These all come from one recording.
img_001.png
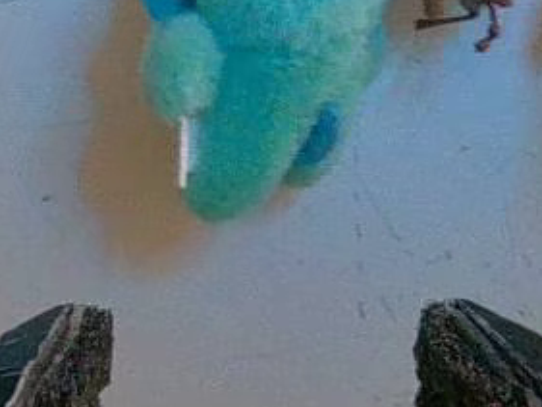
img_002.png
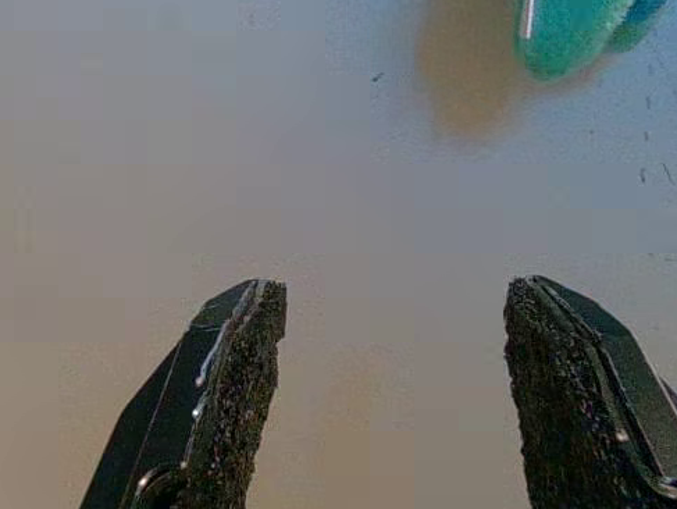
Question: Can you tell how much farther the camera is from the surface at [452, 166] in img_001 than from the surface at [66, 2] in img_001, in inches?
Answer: 1.3

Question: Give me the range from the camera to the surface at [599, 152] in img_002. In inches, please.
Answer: 7.6

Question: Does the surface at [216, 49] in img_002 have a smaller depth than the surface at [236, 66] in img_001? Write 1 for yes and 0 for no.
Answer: 0

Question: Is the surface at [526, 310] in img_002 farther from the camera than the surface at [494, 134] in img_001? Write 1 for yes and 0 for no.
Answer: 0

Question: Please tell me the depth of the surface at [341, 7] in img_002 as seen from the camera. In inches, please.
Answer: 7.2

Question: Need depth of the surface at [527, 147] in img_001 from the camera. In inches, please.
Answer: 8.9

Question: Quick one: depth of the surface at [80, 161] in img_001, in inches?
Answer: 8.3

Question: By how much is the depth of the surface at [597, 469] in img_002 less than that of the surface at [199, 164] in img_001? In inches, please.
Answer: 4.0

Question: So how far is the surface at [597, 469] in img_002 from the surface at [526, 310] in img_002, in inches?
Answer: 1.3

